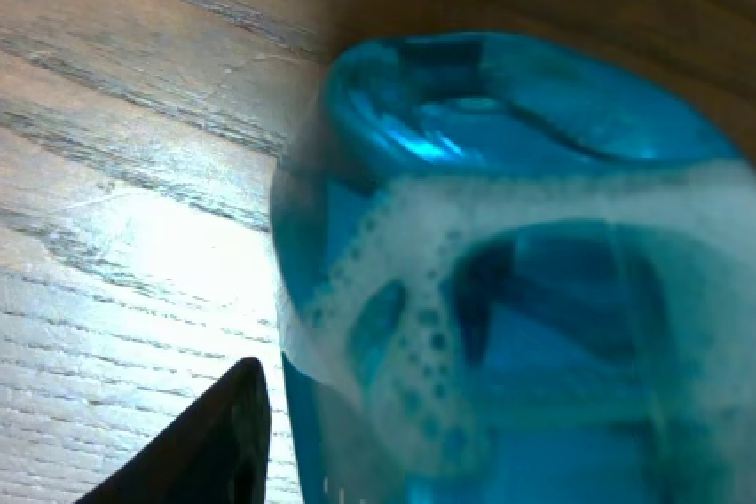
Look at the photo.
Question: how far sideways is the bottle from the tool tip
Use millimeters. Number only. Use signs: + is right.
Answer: 23

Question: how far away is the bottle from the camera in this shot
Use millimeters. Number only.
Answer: 79

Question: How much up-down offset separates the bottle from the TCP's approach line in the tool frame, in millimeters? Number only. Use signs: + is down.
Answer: -18

